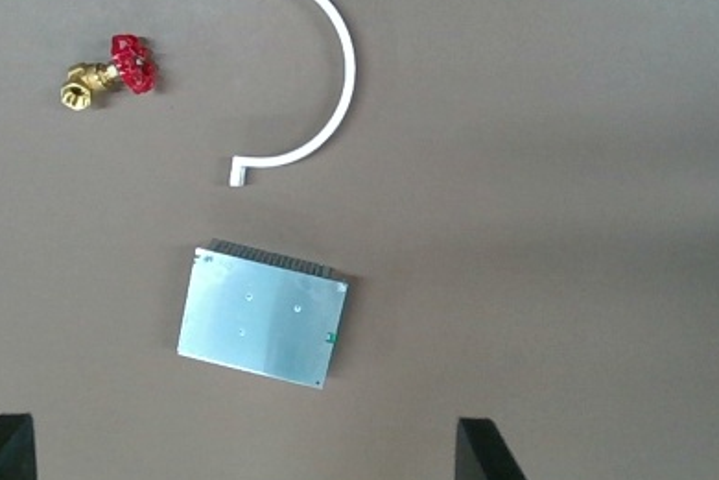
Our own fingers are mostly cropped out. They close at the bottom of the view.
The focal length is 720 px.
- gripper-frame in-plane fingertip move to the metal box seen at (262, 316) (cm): 1.4 left, 8.6 down
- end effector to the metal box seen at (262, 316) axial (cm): 43.5
